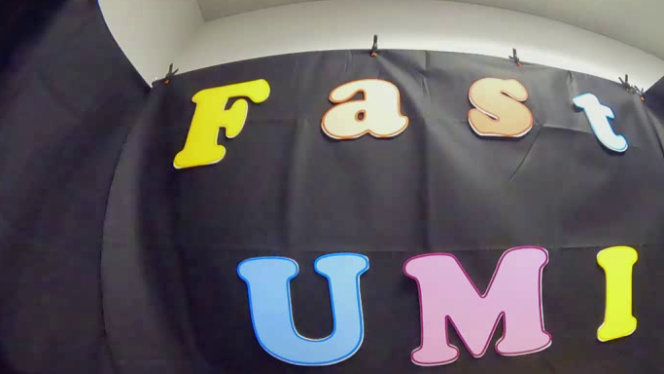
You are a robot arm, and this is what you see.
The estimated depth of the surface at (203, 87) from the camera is 1006mm.
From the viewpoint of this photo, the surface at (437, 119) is 781mm away.
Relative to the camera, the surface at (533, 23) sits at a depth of 1379mm.
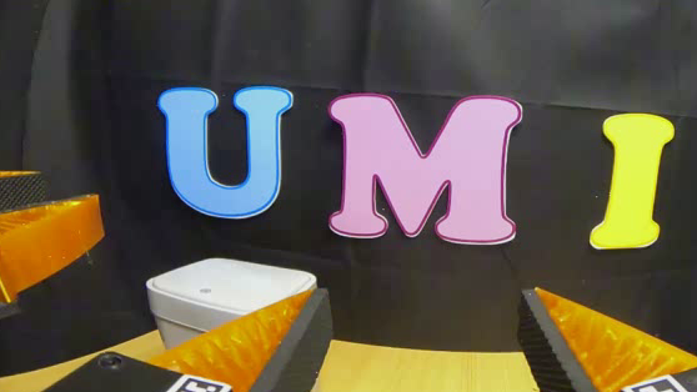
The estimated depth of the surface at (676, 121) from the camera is 508mm.
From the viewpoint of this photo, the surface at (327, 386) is 630mm away.
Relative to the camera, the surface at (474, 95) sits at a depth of 581mm.
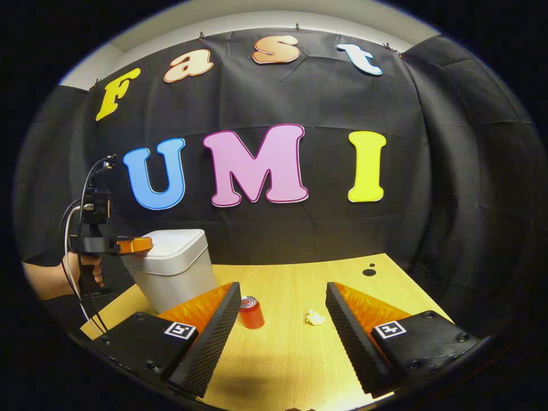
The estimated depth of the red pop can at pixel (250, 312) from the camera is 324mm.
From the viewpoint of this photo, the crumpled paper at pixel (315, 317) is 365mm away.
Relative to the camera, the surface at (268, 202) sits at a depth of 587mm.
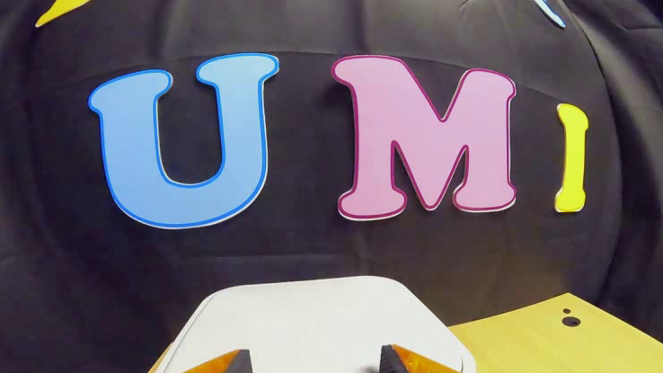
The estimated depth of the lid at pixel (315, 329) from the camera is 187mm.
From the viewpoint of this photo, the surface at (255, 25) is 385mm away.
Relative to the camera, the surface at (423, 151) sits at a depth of 446mm.
